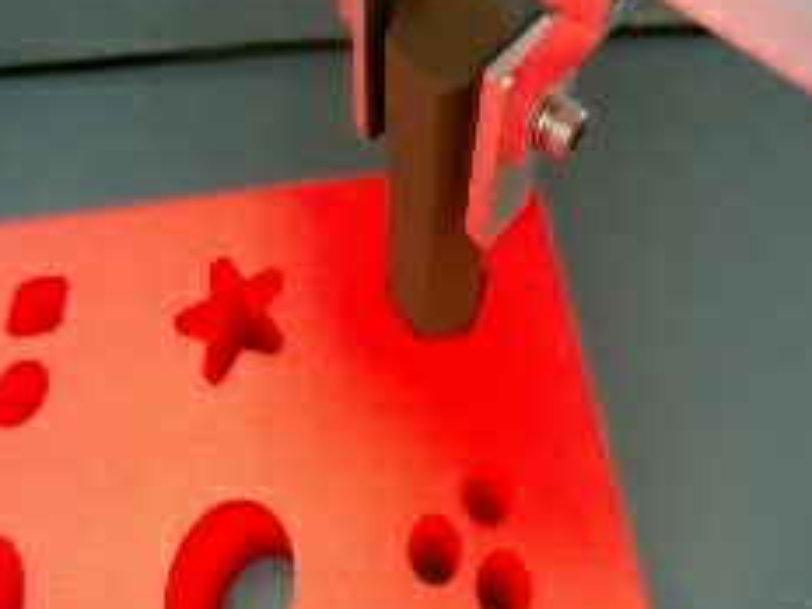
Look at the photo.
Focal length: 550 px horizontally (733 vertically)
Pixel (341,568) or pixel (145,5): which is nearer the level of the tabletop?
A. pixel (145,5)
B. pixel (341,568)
A

